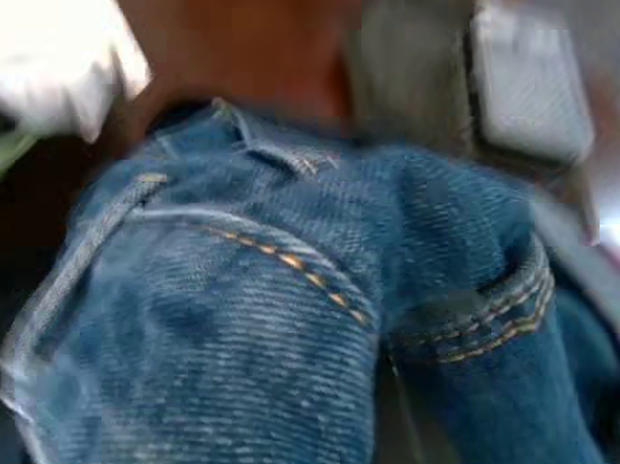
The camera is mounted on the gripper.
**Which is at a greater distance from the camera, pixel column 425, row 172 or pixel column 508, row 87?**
Pixel column 508, row 87

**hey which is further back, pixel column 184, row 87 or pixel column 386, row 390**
Pixel column 184, row 87

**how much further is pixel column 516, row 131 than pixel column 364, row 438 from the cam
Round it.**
38 cm

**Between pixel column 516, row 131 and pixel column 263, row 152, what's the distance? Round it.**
39 cm

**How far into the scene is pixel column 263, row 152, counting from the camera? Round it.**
10 cm

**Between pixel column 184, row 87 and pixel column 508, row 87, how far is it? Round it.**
25 cm

